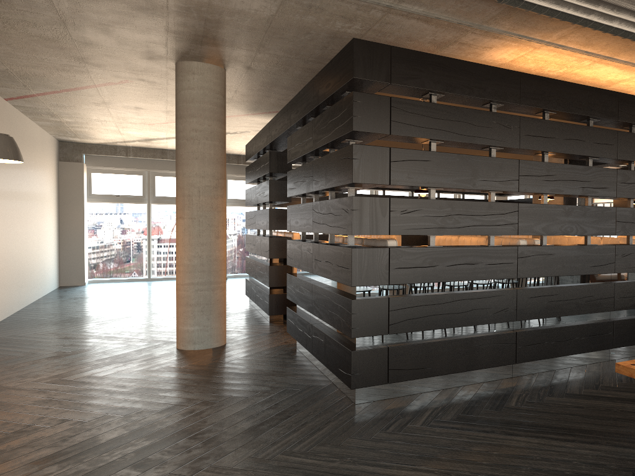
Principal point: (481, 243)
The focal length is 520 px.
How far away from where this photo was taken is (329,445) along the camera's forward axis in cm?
319

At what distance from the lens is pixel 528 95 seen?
4616 mm

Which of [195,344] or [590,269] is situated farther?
[195,344]

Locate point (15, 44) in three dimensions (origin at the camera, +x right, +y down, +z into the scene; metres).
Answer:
(-4.55, -1.94, 5.03)

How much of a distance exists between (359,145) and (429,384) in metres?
2.00

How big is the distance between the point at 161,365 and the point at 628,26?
5054 millimetres

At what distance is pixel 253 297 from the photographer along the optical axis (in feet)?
27.0

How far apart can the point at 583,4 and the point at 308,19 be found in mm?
2452

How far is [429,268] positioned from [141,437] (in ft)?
7.25

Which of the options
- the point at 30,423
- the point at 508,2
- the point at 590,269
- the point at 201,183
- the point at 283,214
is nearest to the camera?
the point at 508,2

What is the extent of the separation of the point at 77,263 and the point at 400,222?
10871 millimetres

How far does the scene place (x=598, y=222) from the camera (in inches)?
201

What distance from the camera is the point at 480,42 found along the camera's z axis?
4841 millimetres

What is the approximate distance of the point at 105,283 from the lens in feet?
38.2

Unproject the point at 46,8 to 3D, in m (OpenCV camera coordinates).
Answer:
(-3.52, -1.90, 4.18)

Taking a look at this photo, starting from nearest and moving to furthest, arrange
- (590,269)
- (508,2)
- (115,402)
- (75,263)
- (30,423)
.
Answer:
(508,2) < (30,423) < (115,402) < (590,269) < (75,263)

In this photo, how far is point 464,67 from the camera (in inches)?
168

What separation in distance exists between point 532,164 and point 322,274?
2106mm

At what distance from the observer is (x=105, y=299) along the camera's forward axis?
9.28 metres

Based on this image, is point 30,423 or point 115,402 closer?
point 30,423

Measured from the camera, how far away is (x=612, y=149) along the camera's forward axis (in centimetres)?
518

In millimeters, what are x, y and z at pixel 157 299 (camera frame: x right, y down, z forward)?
(-5818, 1015, 9271)

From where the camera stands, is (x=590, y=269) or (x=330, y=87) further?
(x=590, y=269)
